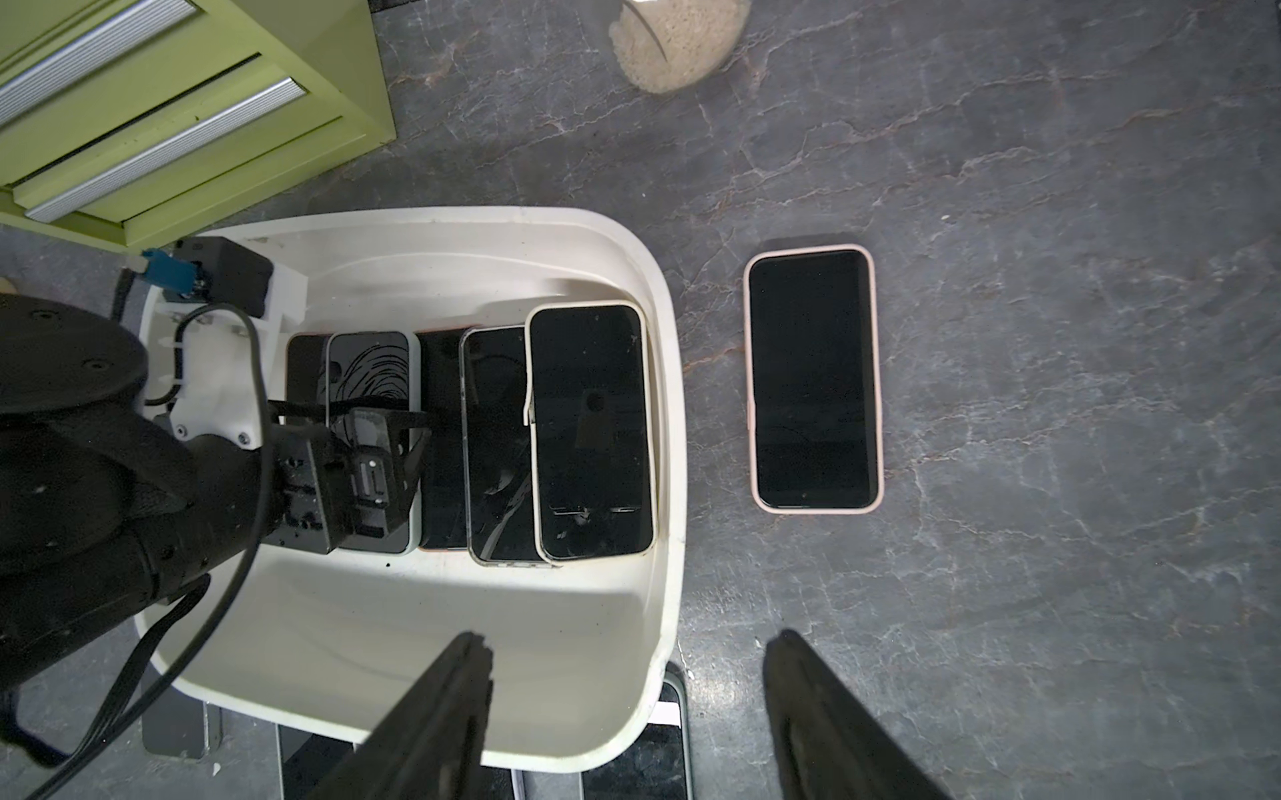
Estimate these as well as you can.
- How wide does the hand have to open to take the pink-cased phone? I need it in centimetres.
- I'd estimate 7.7 centimeters.
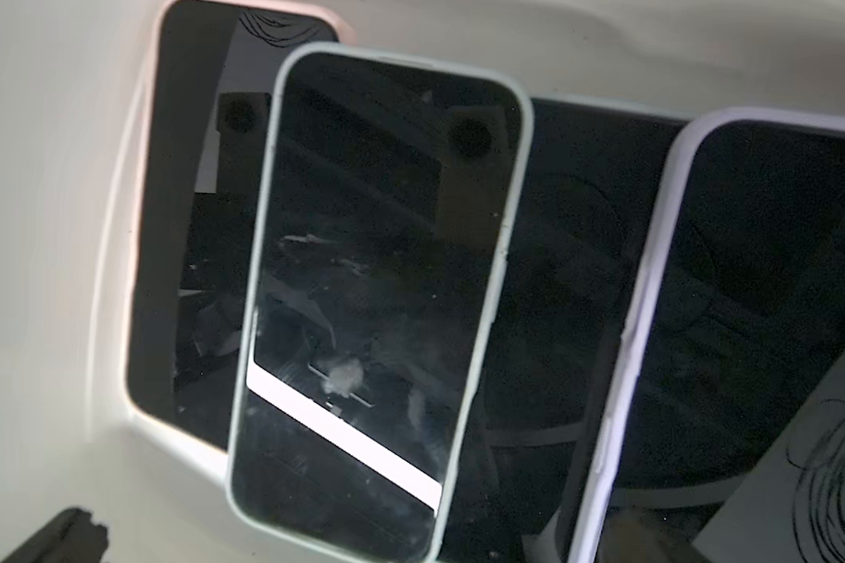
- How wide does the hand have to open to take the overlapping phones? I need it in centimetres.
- I'd estimate 7.2 centimeters.
